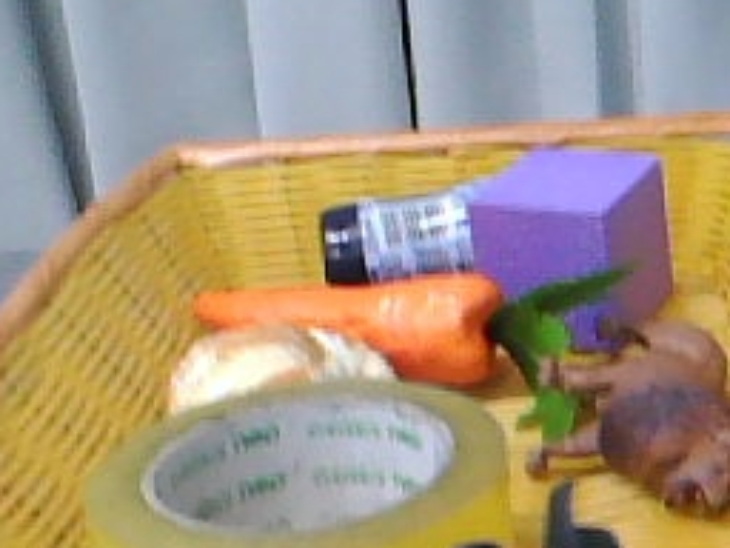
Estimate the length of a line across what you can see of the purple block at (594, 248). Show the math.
True span: about 8.1 cm
Opposite edges: (474, 248), (668, 248)
Span in pixels = 668 - 474 = 194 px
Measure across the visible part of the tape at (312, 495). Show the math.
True span: about 10.5 cm
Opposite edges: (86, 511), (505, 491)
Span in pixels = sqrt((505 - 86)^2 + (511 - 491)^2) = 419 px
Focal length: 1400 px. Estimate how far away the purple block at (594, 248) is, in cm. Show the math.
Distance = focal length * true span / span in pixels = 1400 * 8.1 / 194 = 58.5 cm
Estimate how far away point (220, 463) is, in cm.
40.4
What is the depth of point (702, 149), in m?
0.632
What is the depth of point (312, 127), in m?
0.790
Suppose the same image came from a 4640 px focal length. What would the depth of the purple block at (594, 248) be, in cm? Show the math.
Distance = focal length * true span / span in pixels = 4640 * 8.1 / 194 = 193.7 cm
